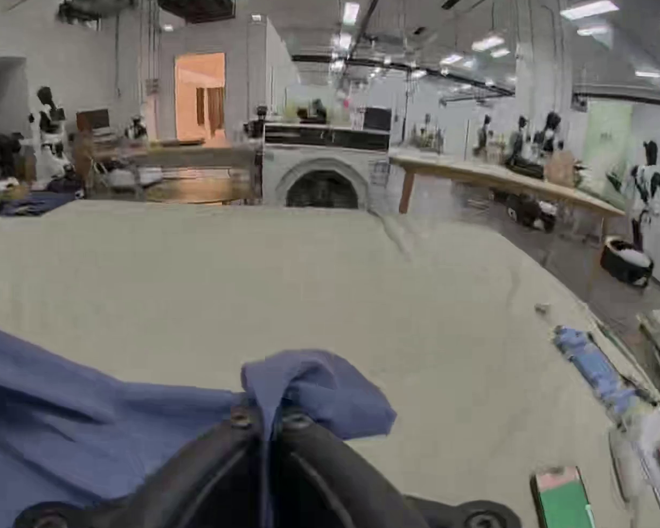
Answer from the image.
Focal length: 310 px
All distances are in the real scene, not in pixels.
Measured point to point, point (78, 140) and point (77, 271) are 15.9 ft apart.
The vector from point (492, 244) to point (188, 122) has a length of 21.7 ft.
Along the camera's viewing axis, point (345, 84) is 22.7 ft out.
In camera coordinates, point (77, 271) has a depth of 1.6 ft.
In this photo, of point (78, 140) and point (188, 122), the more distant one is point (188, 122).
The distance between the camera and point (328, 164) comes out to 4.5 ft.
A string stretched from point (328, 164) to point (287, 168) would measure 0.6 ft.
